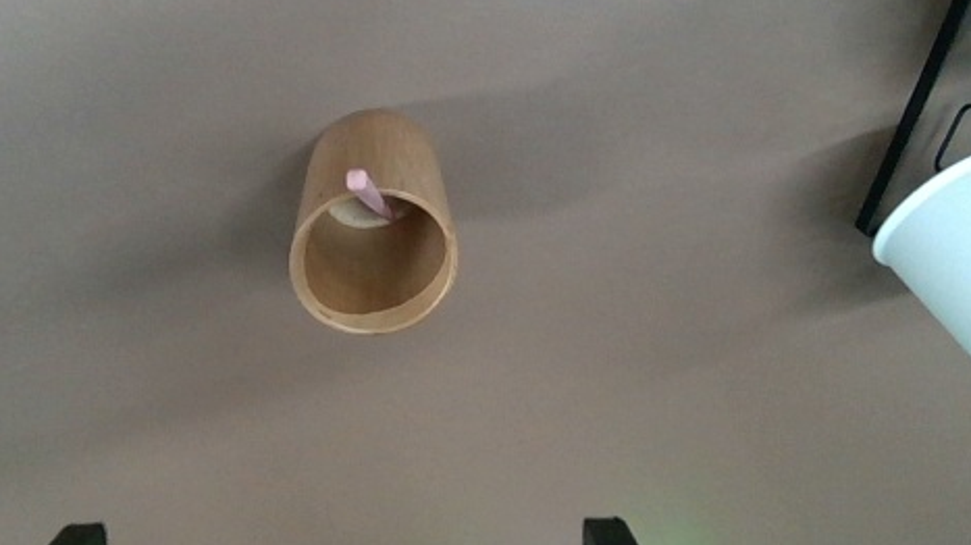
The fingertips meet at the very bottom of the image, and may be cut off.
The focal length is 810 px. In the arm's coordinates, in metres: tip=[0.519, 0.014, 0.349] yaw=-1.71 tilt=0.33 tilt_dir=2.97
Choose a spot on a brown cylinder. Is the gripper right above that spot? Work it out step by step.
Brown cylinder: pixel (366, 273)
Where the gripper would land: (382, 84)
Gap right in the picture ~ -0.009 m
Gap up in the picture ~ -0.090 m
Picture right, in the arm's axes = (cos(yaw), sin(yaw)) = (cos(-1.71), sin(-1.71)) = (-0.139, -0.990)
Picture up, in the arm's axes = (-sin(yaw), cos(yaw)) = (0.990, -0.139)
Move = gap right * picture right + gap up * picture up = -0.009 * (-0.139, -0.990) + (-0.090) * (0.990, -0.139) = (-0.088, 0.021) m
New position = tip + move = (0.519, 0.014) + (-0.088, 0.021) = (0.431, 0.035) m
Length of the move = sqrt((-0.088)**2 + 0.021**2) = 0.090 m
Lined up (within 0.02 m)? 0.090 >= 0.02, so no
